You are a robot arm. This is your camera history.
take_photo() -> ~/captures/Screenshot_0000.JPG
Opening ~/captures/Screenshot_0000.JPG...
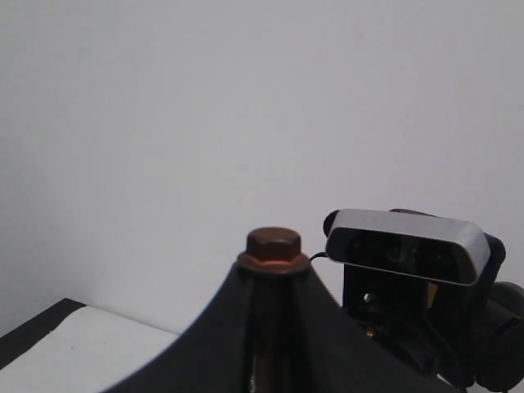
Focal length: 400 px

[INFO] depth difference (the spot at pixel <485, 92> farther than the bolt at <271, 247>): 39 cm
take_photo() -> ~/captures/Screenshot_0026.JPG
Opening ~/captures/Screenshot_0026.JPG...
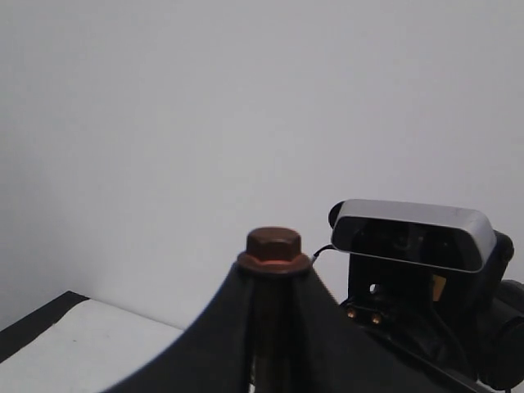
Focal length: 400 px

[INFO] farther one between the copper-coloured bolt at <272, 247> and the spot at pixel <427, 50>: the spot at pixel <427, 50>
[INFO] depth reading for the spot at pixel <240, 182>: 61 cm
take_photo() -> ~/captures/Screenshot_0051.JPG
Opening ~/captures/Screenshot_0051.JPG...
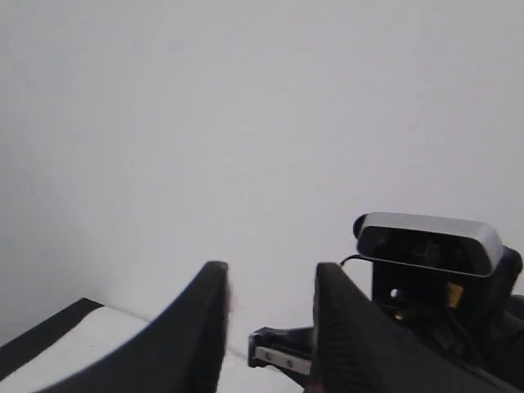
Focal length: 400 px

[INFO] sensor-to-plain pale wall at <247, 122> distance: 59 cm
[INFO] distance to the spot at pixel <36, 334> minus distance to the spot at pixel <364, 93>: 12 cm
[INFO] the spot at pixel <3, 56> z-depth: 66 cm
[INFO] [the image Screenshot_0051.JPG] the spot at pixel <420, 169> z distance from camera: 53 cm
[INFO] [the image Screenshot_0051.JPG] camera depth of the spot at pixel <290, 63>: 56 cm
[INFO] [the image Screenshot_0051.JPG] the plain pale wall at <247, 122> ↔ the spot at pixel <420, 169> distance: 25 cm
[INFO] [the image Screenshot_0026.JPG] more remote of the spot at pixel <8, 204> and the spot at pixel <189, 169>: the spot at pixel <8, 204>
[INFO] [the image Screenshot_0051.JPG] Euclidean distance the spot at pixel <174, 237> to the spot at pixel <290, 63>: 34 cm
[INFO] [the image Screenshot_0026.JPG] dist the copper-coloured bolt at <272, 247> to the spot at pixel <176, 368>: 4 cm
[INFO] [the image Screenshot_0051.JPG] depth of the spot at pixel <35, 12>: 63 cm
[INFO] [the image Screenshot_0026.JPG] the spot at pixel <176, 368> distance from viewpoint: 7 cm
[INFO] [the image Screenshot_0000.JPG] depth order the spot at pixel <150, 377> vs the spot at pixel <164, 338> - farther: the spot at pixel <164, 338>
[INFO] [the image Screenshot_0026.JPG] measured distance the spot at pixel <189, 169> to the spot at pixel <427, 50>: 37 cm
